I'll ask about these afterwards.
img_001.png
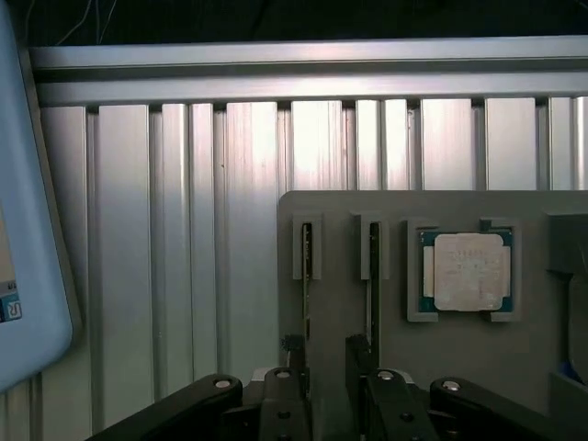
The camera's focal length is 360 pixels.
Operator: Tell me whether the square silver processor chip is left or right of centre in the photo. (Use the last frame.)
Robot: Right
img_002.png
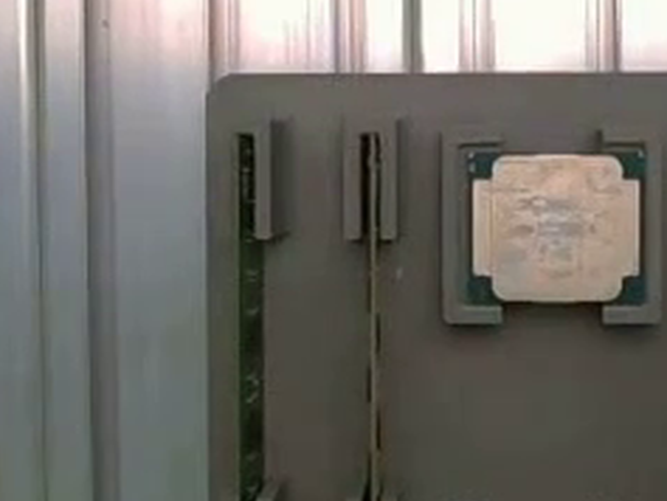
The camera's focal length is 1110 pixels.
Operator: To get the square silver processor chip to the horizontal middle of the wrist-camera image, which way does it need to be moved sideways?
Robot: Left
